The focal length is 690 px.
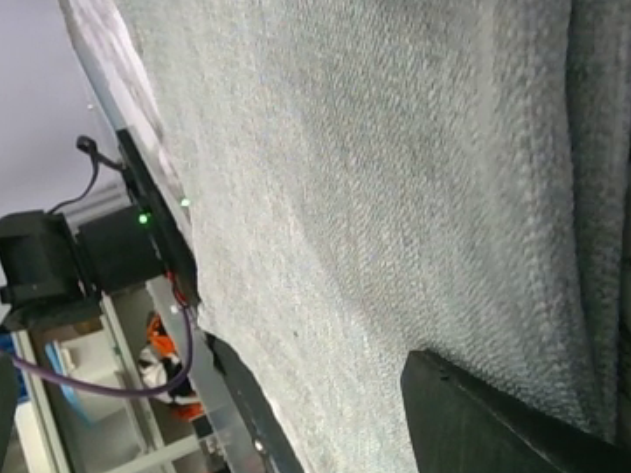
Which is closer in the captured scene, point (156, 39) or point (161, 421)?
point (156, 39)

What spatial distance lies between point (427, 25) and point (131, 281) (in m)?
0.463

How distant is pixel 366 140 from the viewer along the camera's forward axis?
5.33 inches

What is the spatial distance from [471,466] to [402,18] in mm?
71

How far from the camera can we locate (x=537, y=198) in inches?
3.49

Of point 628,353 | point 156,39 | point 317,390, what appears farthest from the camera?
point 156,39

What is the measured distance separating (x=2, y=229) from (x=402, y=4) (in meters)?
0.442

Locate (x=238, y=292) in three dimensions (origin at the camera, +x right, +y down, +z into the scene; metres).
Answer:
(-0.035, 0.025, 0.309)

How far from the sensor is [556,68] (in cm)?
8.0

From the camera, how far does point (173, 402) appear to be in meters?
2.292

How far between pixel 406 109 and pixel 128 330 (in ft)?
8.185

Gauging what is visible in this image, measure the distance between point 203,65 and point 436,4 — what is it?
13.9 cm

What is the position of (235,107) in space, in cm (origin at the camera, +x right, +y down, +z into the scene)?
(-2.5, -3.9, 21.1)

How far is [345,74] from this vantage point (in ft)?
0.439

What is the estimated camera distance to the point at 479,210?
0.338ft

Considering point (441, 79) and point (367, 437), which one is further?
point (367, 437)

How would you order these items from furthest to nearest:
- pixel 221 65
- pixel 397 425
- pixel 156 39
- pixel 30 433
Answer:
pixel 30 433 → pixel 156 39 → pixel 221 65 → pixel 397 425

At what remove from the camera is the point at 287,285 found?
23.0cm

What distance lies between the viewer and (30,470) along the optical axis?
7.180 feet

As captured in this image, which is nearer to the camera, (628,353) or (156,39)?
(628,353)

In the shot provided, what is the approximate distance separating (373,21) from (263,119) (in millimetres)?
77

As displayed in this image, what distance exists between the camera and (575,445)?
0.306 feet

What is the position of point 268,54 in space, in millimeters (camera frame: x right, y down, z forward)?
(-12, -43, 166)
